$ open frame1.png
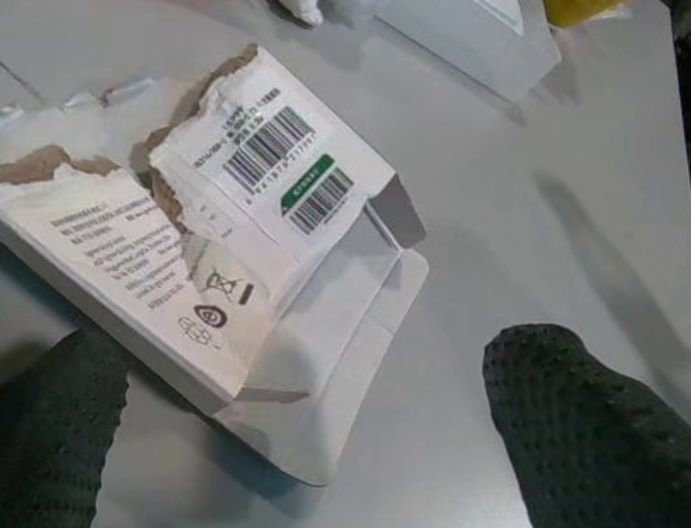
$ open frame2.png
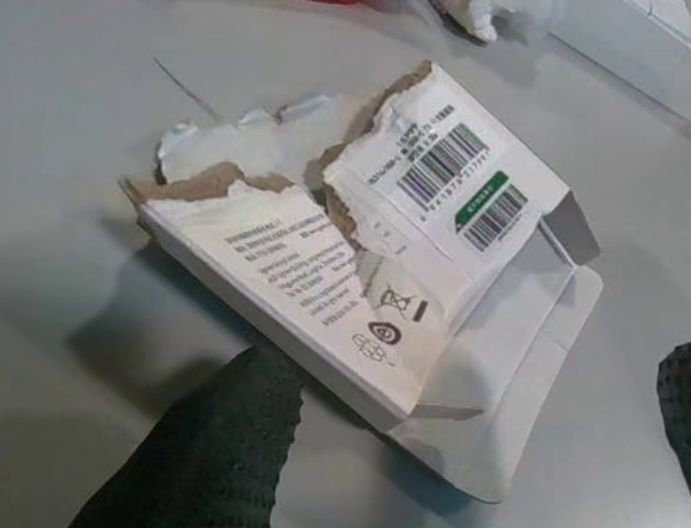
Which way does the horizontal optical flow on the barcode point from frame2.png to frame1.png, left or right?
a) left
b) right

a

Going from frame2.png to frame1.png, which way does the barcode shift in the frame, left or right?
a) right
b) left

b

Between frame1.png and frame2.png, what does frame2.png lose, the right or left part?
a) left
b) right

b

